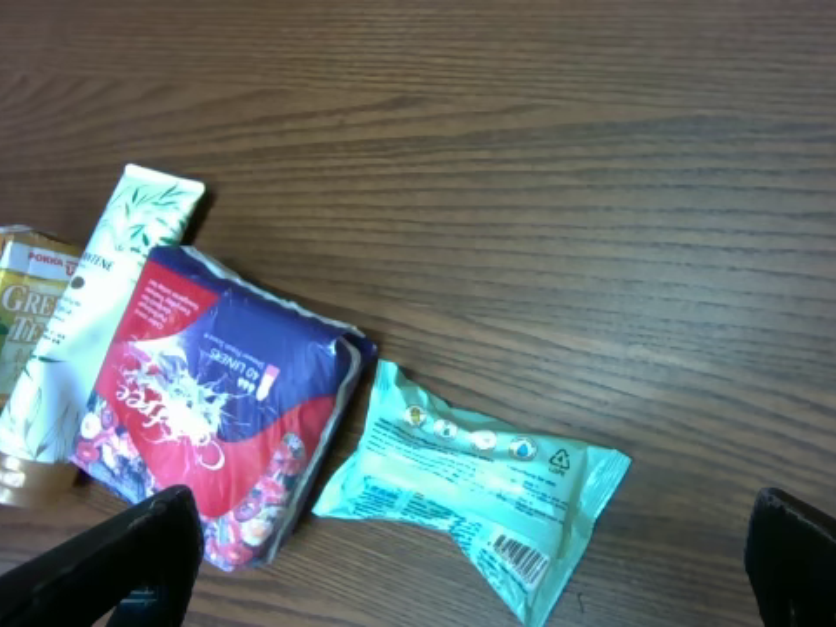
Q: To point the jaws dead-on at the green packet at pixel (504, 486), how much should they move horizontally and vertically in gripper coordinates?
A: 0.014 metres to the right, 0.104 metres down.
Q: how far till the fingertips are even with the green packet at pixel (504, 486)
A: 0.124 metres.
